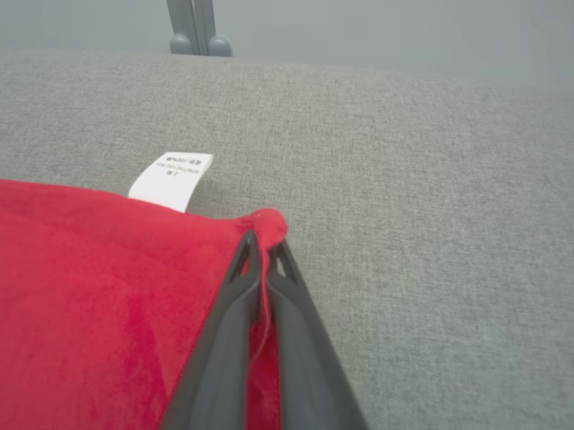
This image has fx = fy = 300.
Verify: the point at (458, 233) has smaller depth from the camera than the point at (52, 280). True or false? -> false
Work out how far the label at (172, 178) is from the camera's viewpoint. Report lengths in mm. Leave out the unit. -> 132
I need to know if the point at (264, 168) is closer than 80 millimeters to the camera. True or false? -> false
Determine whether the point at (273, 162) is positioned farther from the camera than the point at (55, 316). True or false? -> true
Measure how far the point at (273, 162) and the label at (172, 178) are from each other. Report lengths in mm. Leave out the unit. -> 61
